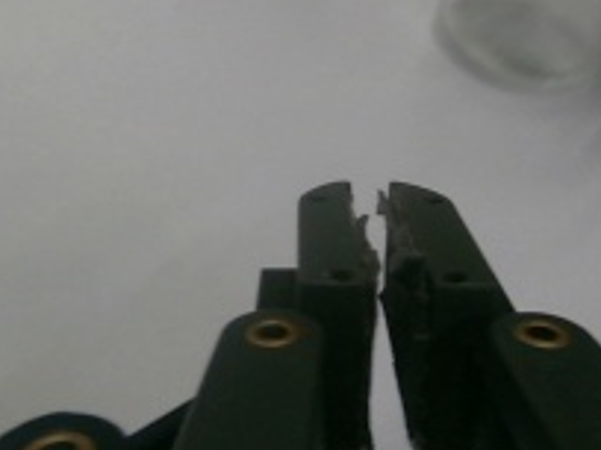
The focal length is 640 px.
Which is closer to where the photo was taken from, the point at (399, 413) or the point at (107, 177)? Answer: The point at (399, 413).
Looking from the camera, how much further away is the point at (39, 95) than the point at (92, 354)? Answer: 6 cm.
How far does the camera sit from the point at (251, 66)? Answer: 25 cm.
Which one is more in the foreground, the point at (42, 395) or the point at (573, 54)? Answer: The point at (42, 395).
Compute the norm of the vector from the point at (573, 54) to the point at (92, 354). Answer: 21 cm.
